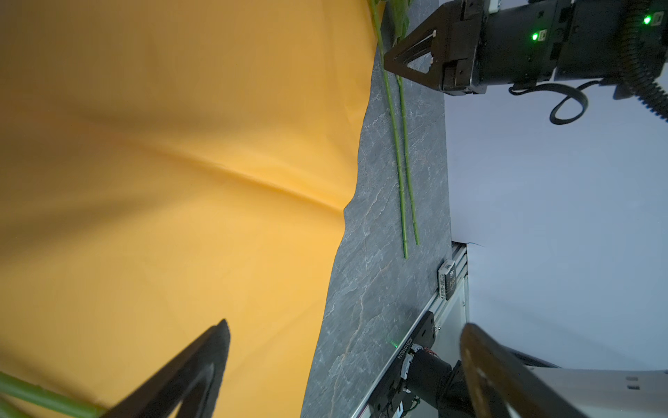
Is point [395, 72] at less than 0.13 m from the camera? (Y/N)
N
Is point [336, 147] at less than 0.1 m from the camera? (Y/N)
N
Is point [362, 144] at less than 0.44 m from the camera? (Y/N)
Y
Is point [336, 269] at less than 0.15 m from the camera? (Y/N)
N
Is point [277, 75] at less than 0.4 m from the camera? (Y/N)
Y
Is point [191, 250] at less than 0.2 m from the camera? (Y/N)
Y
